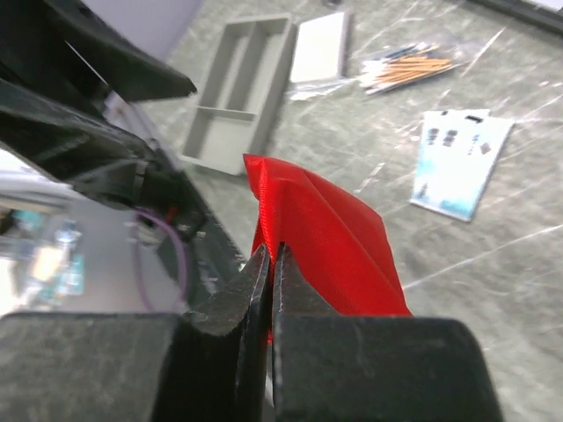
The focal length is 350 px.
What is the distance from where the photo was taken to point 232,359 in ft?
0.163

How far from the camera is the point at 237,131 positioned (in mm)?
528

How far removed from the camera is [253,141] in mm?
469

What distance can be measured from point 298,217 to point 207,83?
18.14 inches

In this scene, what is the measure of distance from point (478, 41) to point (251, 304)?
15.69 inches

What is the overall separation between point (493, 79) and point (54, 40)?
37.8 centimetres

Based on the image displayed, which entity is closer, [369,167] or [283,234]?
[283,234]

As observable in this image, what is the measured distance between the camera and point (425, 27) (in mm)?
394

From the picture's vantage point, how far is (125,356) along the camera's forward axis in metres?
0.031

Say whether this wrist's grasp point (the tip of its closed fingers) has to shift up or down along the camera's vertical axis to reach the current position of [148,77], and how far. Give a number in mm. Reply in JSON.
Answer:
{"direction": "up", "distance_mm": 105}

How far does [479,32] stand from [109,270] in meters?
0.671

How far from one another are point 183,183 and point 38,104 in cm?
38.5

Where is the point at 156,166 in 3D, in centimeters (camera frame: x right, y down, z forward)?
(-23.2, -7.5, 60.7)

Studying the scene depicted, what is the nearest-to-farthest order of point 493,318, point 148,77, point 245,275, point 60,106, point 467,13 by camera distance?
point 245,275 < point 60,106 < point 148,77 < point 493,318 < point 467,13

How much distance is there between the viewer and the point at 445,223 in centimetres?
34.2

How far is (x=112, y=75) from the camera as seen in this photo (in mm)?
235

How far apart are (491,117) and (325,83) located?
19.9 centimetres

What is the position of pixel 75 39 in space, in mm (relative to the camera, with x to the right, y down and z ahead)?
(-135, -108, 217)

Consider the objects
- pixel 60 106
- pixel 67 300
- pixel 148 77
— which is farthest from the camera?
pixel 67 300

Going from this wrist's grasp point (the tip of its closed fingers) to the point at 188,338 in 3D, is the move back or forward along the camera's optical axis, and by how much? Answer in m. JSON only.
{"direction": "back", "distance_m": 0.112}

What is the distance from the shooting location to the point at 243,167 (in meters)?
0.493

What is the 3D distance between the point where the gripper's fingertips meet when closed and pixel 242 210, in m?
0.349

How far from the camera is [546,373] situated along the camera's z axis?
0.278 metres

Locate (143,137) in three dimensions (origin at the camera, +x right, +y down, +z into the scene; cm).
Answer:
(-28.1, -13.9, 67.1)

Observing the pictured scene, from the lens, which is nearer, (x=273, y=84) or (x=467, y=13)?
(x=467, y=13)

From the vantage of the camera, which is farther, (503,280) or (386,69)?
(386,69)

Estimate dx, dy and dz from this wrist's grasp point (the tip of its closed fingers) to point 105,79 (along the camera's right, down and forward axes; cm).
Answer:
(-12.3, -11.0, 9.2)
